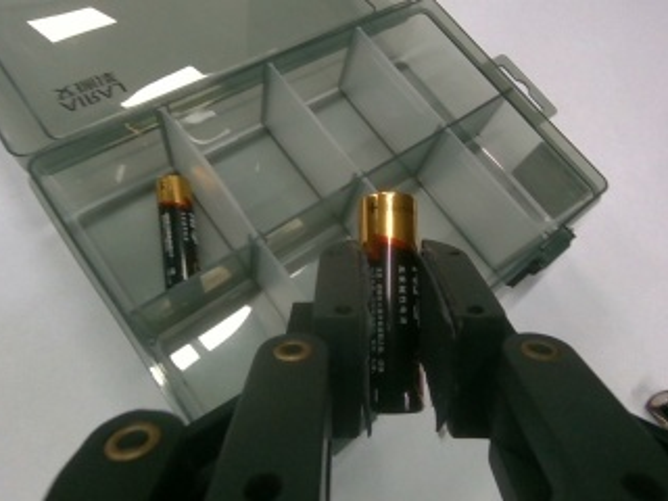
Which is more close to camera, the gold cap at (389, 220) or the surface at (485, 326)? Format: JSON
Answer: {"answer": "surface at (485, 326)"}
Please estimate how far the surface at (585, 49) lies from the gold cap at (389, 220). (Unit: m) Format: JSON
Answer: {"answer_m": 0.281}
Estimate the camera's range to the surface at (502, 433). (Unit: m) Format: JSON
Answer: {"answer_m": 0.072}
